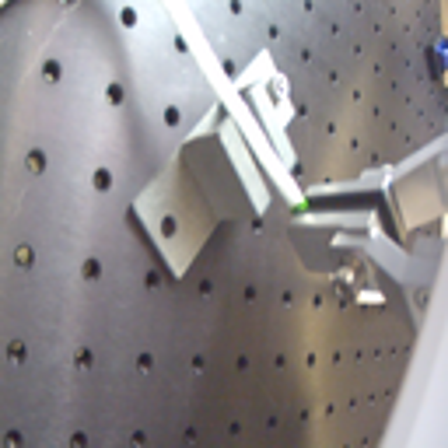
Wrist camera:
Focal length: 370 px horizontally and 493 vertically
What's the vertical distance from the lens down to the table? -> 5.1 inches
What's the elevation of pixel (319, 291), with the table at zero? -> 0.0 inches
